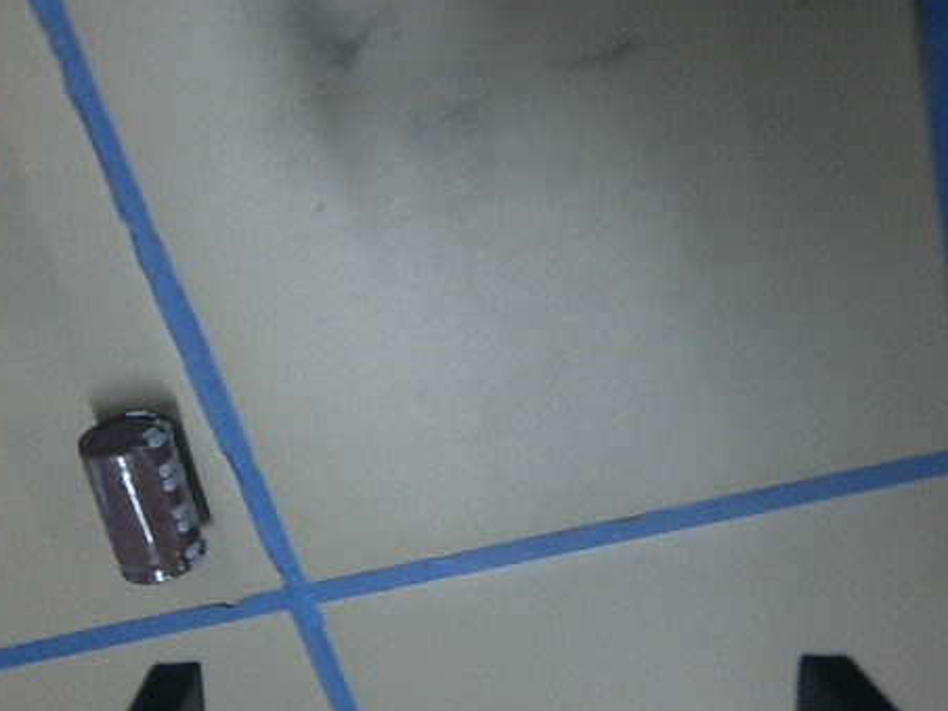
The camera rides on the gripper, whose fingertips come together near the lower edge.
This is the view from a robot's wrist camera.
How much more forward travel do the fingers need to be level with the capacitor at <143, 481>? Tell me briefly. Close to 151 millimetres.
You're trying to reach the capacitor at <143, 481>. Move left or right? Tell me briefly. Left, I think.
